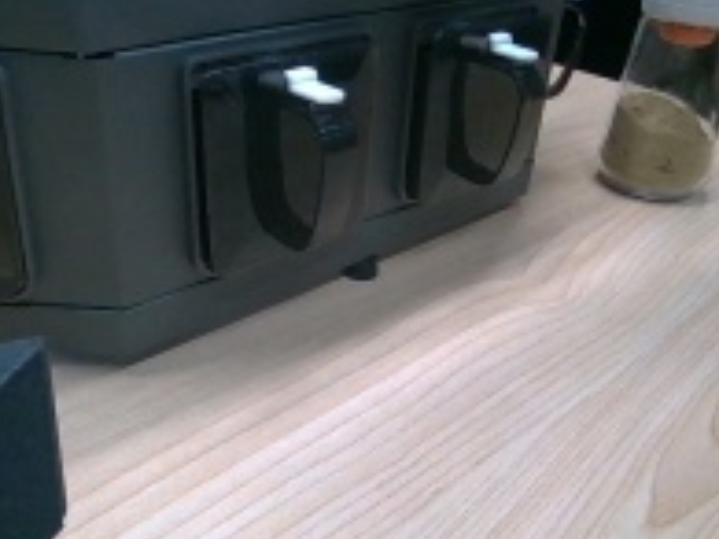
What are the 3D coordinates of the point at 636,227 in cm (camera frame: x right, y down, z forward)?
(17.9, -2.7, 52.6)

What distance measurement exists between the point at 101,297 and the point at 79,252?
2.1cm

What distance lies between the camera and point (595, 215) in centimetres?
53.4

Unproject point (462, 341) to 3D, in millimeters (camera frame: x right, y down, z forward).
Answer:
(50, 35, 388)

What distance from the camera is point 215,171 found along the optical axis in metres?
0.331

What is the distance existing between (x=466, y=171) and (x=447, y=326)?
93 millimetres

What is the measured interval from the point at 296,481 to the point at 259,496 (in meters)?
0.015

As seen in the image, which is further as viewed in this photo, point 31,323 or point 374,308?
point 374,308

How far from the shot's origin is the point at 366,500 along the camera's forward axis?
0.287 m

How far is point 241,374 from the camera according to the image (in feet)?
1.150

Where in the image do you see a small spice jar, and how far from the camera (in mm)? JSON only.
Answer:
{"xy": [676, 71], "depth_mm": 528}

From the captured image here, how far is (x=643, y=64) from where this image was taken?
53.8cm

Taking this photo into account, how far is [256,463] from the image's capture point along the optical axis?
30.1cm

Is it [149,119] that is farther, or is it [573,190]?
[573,190]

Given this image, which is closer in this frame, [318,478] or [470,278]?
[318,478]

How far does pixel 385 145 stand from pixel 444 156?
44mm

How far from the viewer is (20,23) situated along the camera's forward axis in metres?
0.276

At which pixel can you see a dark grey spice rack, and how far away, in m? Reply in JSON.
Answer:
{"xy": [116, 1], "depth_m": 0.279}

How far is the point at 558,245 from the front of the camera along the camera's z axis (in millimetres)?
492
